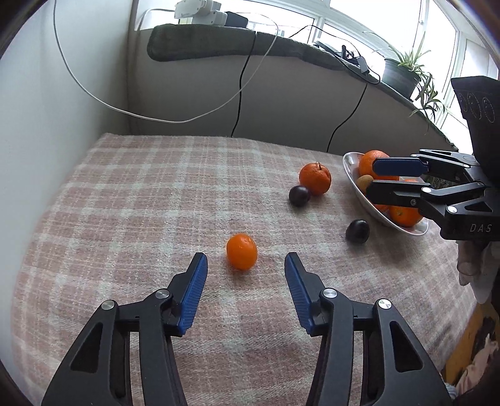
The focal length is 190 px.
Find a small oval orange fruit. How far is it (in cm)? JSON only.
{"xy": [240, 247], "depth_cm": 14.5}
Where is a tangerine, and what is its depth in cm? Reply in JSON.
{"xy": [365, 166], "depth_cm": 24.5}
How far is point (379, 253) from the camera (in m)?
0.186
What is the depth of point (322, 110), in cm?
39.2
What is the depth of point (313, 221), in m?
0.202
